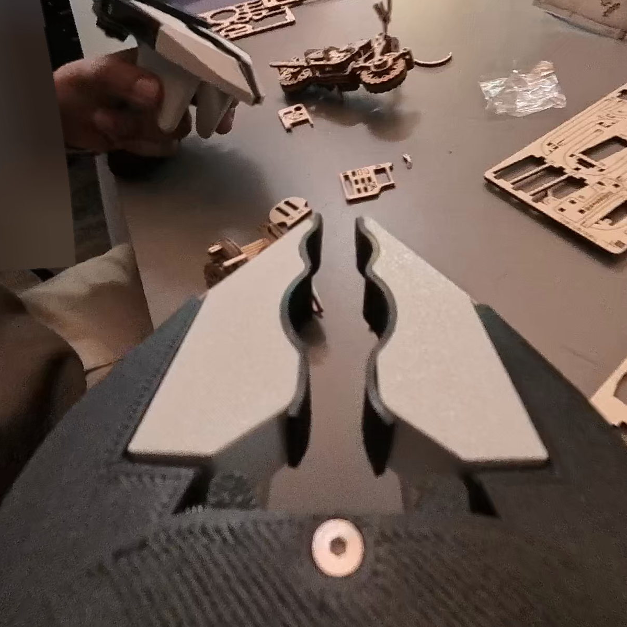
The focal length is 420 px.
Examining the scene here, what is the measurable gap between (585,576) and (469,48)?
1.368 feet

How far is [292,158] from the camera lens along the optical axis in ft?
0.991

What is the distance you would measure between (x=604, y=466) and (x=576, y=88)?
34.1 centimetres

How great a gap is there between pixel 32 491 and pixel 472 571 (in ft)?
0.195

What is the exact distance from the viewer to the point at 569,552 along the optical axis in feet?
0.183

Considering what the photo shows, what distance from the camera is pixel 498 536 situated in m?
0.054

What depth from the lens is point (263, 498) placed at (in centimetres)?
18.2

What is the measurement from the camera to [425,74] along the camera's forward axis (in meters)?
0.333

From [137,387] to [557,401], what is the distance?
73mm

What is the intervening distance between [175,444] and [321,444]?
0.131 meters

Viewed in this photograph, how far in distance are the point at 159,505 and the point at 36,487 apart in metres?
0.018

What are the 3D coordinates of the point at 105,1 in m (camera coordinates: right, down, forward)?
(-0.116, -0.177, 0.223)

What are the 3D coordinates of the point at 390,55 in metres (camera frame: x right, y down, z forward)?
(0.059, -0.197, 0.292)

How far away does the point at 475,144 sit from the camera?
27.7 centimetres

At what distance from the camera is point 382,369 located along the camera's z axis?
8.0 centimetres

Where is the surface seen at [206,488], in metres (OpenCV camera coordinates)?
(-0.015, 0.025, 0.068)

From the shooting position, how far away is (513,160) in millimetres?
254

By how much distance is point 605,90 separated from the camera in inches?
11.14
